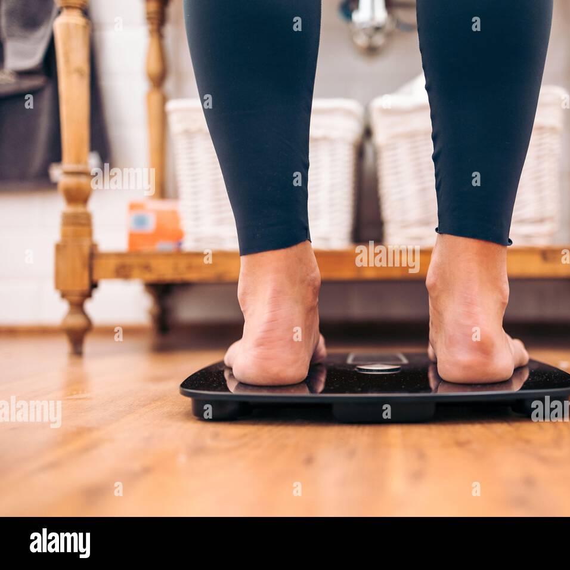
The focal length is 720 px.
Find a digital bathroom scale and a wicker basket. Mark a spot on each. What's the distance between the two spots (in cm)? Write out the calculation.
Digital bathroom scale: at (372, 389), depth ~ 54.9 cm
Wicker basket: at (322, 185), depth ~ 91.6 cm
Difference in the image plane ~ 21.9 cm
Depth difference = 91.6 - 54.9 = 36.7 cm
Straight-line distance = sqrt(difference in the image plane**2 + depth difference**2) = sqrt(21.9**2 + 36.7**2) = 42.7 cm
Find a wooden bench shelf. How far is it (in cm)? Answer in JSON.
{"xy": [351, 270], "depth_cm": 85.7}
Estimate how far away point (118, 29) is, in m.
1.184
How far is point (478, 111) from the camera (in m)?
0.526
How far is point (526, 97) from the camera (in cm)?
53.4
